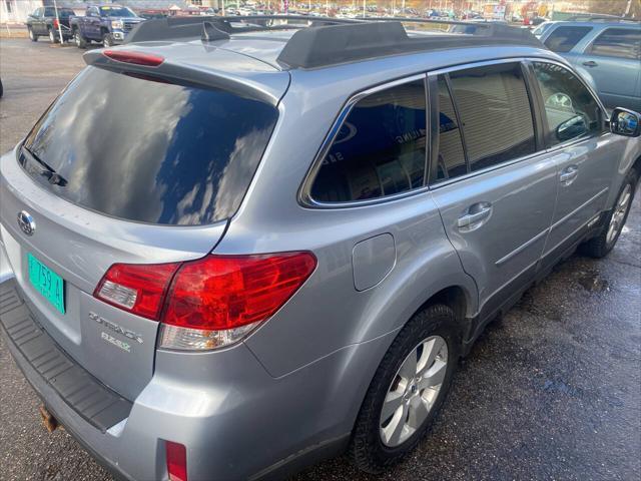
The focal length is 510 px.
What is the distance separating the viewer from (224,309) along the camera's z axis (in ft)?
4.75

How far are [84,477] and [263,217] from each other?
1468 mm

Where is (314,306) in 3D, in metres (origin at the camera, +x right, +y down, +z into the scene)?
(-0.02, 0.20, 1.59)

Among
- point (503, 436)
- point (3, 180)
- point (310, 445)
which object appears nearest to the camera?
point (310, 445)

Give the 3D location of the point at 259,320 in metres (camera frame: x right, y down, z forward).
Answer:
(-0.17, 0.23, 1.48)

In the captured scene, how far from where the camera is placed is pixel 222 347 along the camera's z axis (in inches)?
57.1

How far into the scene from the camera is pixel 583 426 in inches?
101

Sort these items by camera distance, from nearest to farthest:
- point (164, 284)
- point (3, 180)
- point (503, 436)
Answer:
1. point (164, 284)
2. point (3, 180)
3. point (503, 436)

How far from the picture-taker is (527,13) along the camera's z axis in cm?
4491

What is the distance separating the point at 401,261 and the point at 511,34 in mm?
1750

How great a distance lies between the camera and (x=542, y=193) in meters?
2.79

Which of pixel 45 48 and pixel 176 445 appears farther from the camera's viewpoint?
pixel 45 48

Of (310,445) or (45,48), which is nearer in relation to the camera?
(310,445)

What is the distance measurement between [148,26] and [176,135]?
1125 millimetres

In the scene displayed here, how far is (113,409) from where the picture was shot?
1.60 m

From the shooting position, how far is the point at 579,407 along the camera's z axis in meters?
2.69

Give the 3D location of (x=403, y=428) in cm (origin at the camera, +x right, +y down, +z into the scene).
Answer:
(36, 82, 224)

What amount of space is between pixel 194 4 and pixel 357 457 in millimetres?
55691

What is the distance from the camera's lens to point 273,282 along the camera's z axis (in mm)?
1496

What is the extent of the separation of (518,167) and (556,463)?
1.41 metres

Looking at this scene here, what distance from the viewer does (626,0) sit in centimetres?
4297

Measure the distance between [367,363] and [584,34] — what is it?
31.4 feet
